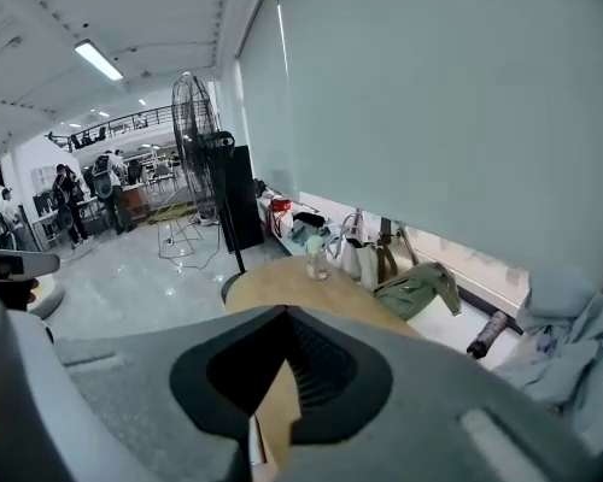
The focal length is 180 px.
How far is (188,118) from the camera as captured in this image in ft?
2.16

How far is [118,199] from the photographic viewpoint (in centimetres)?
245.9

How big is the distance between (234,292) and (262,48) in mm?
2189

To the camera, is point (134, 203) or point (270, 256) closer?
point (270, 256)

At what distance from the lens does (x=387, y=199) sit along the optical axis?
0.78 metres

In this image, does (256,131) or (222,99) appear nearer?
(256,131)

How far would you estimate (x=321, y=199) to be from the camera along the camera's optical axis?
4.560ft

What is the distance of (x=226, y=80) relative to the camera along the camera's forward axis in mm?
2333

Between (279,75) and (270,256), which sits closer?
(279,75)

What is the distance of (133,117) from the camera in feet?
10.08

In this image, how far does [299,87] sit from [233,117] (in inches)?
93.19

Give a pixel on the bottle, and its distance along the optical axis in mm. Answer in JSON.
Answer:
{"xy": [317, 258], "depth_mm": 712}

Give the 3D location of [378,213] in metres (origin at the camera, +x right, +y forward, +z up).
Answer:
(0.378, 0.860, 0.127)

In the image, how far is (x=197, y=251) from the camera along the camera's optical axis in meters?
1.96

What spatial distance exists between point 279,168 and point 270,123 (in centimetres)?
49.1

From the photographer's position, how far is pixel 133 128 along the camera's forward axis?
320.4 centimetres

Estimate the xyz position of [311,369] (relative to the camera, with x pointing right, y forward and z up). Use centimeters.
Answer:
(0.6, 9.0, -6.9)

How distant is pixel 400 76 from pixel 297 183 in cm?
108.1
